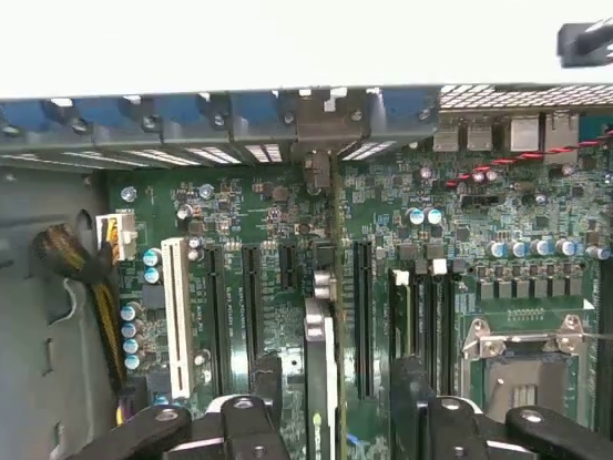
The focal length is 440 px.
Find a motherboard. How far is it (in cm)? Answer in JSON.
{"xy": [451, 251], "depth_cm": 24.8}
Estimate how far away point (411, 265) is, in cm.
24.6
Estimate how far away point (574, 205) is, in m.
0.249
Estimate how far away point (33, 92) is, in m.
0.087
